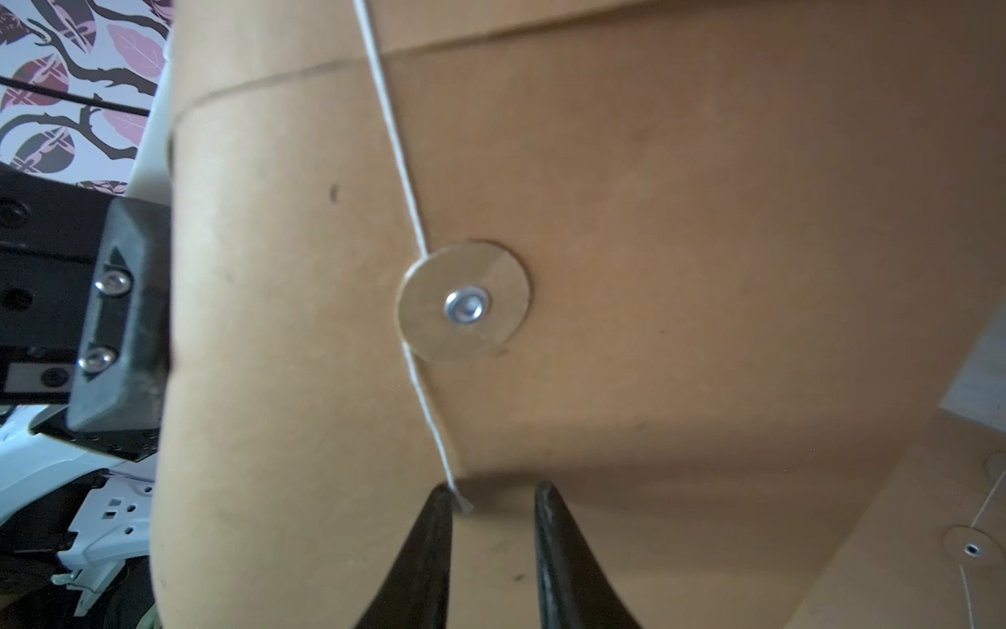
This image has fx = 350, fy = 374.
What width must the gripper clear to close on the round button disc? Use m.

0.028

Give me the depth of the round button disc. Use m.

0.071

